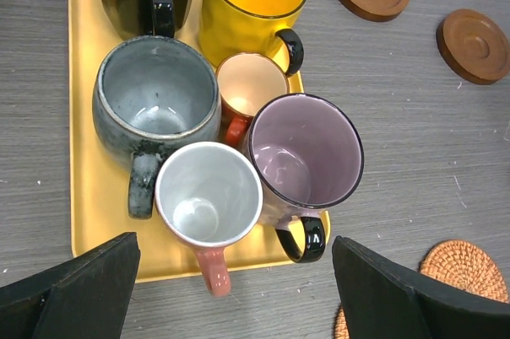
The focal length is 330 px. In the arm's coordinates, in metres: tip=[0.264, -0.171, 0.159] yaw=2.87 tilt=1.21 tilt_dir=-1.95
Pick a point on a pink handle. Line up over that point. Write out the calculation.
Pink handle: pixel (210, 259)
Where the gripper would land: (207, 261)
Gap right in the image ≈ 0.002 m
Gap up in the image ≈ 0.001 m
Image right, in the arm's axes = (cos(yaw), sin(yaw)) = (cos(2.87), sin(2.87)) = (-0.963, 0.268)
Image up, in the arm's axes = (-sin(yaw), cos(yaw)) = (-0.268, -0.963)
Move = gap right × image right + gap up × image up = 0.002 × (-0.963, 0.268) + 0.001 × (-0.268, -0.963) = (-0.002, 0.000) m
Target = tip + move = (0.264, -0.171) + (-0.002, 0.000) = (0.262, -0.171) m
Length of the move = √((-0.002)² + 0.000²) = 0.002 m
Lined up already (within 0.02 m)? 0.002 < 0.02, so yes
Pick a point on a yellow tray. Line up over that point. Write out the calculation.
Yellow tray: pixel (100, 217)
Where the gripper would land: (207, 261)
Gap right in the image ≈ -0.079 m
Gap up in the image ≈ 0.042 m
Image right, in the arm's axes = (cos(yaw), sin(yaw)) = (cos(2.87), sin(2.87)) = (-0.963, 0.268)
Image up, in the arm's axes = (-sin(yaw), cos(yaw)) = (-0.268, -0.963)
Move = gap right × image right + gap up × image up = -0.079 × (-0.963, 0.268) + 0.042 × (-0.268, -0.963) = (0.065, -0.062) m
Target = tip + move = (0.264, -0.171) + (0.065, -0.062) = (0.329, -0.233) m
Length of the move = √(0.065² + (-0.062)²) = 0.090 m
Lined up already (within 0.02 m)? 0.090 ≥ 0.02, so no
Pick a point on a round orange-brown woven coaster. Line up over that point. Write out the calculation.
Round orange-brown woven coaster: pixel (456, 263)
Where the gripper would land: (207, 261)
Gap right in the image ≈ 0.270 m
Gap up in the image ≈ 0.016 m
Image right, in the arm's axes = (cos(yaw), sin(yaw)) = (cos(2.87), sin(2.87)) = (-0.963, 0.268)
Image up, in the arm's axes = (-sin(yaw), cos(yaw)) = (-0.268, -0.963)
Move = gap right × image right + gap up × image up = 0.270 × (-0.963, 0.268) + 0.016 × (-0.268, -0.963) = (-0.264, 0.057) m
Target = tip + move = (0.264, -0.171) + (-0.264, 0.057) = (0.000, -0.114) m
Length of the move = √((-0.264)² + 0.057²) = 0.270 m
Lined up already (within 0.02 m)? 0.270 ≥ 0.02, so no
